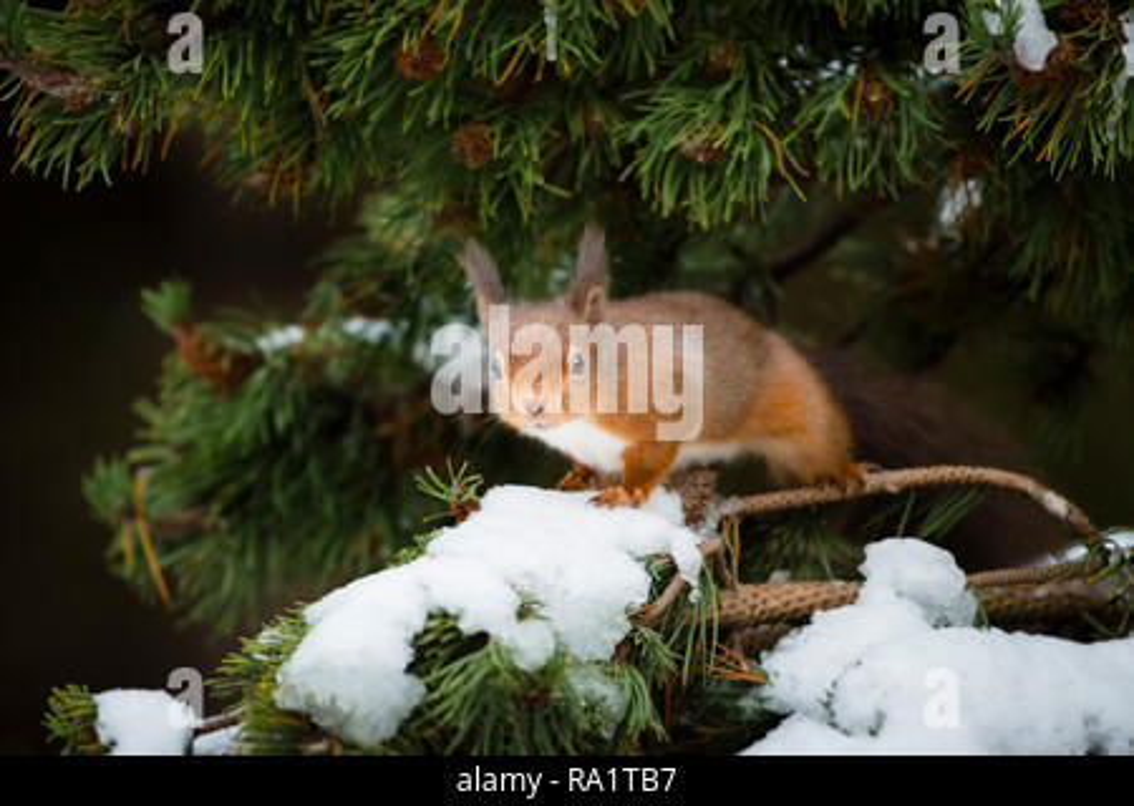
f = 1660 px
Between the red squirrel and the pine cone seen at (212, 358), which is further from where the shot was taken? the pine cone
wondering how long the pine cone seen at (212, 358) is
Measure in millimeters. 47 mm
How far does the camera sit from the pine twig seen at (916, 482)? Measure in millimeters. 746 mm
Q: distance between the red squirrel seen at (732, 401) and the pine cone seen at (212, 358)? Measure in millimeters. 313 mm
